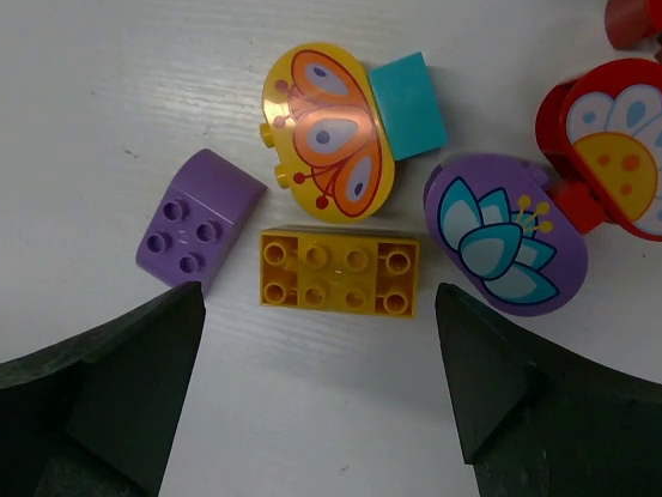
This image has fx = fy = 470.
What's the 3D distance the surface at (291, 38) to the surface at (413, 296)?
A: 21.6 cm
B: 11.3 cm
B
How far back from the lens is the surface at (474, 394)?
A: 7.1 cm
B: 10.9 cm
B
Is the surface at (630, 261) more than 33 cm from where the picture was taken?
A: No
B: Yes
A
How far into the scene is the surface at (517, 291), counting from the camera?
A: 16.3 cm
B: 26.0 cm
A
please estimate depth for the surface at (159, 117)
A: 134.6 cm
B: 20.2 cm
C: 71.6 cm
D: 38.1 cm
B
need distance the surface at (474, 394) to the surface at (630, 261)
A: 11.8 cm
B: 22.8 cm
A
Give me the depth of the surface at (381, 44).
A: 18.1 cm
B: 46.5 cm
C: 29.0 cm
A
